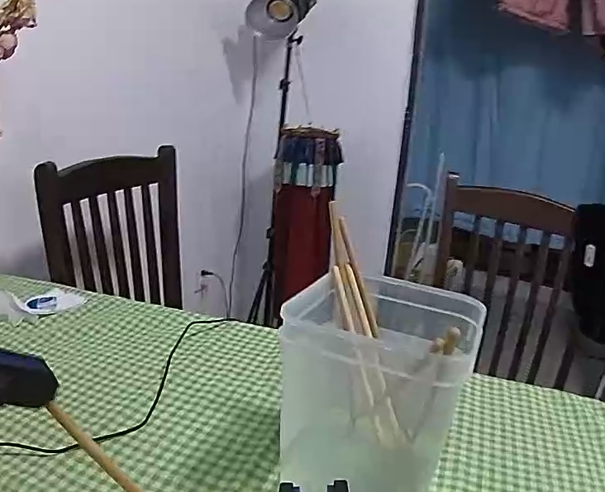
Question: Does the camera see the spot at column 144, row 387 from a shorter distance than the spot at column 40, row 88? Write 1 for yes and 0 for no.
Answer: 1

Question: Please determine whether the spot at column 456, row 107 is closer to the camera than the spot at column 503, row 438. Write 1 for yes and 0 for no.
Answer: 0

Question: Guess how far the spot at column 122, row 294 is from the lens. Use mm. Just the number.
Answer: 1060

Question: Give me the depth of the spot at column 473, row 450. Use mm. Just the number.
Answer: 485

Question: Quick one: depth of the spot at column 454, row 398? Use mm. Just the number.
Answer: 329

